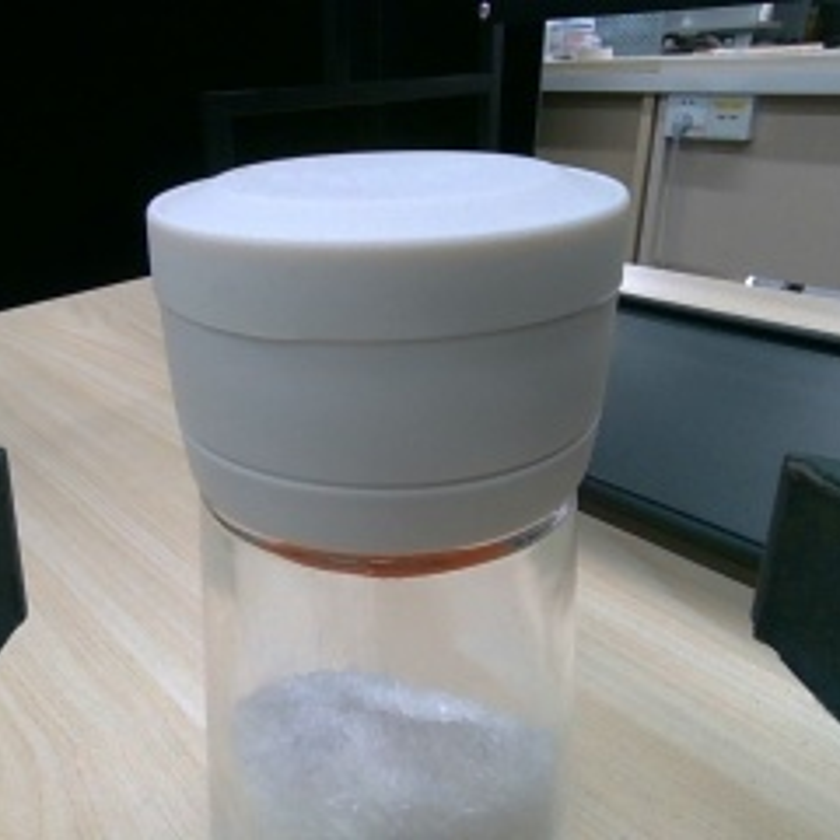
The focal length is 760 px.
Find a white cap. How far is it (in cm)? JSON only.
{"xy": [390, 281], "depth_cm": 6.8}
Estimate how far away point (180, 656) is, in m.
0.226
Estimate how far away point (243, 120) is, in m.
0.390
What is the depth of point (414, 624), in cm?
8.6
